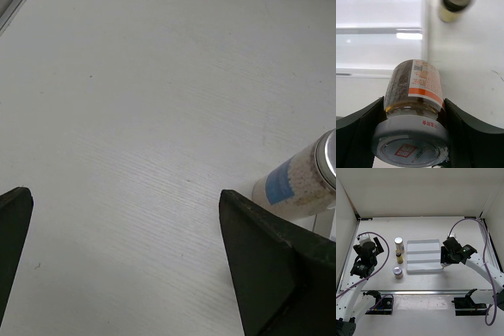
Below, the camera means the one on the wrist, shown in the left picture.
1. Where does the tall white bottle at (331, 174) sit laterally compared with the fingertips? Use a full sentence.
The off-center distance of the tall white bottle at (331, 174) from the gripper centerline is 0.154 meters to the right.
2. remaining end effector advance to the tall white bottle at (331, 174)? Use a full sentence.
The forward distance from the fingertips along the gripper's axis to the tall white bottle at (331, 174) is 0.072 meters.
